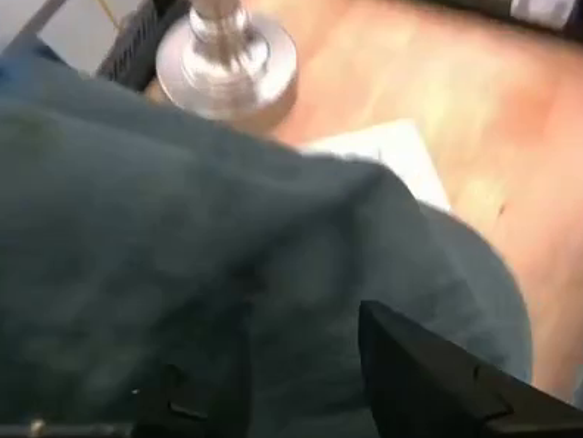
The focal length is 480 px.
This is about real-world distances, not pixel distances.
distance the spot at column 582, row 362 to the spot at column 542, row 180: 145 millimetres.
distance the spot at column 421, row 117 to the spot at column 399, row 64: 63 millimetres.
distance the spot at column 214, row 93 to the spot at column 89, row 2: 1554 millimetres.
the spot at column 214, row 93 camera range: 405 millimetres.
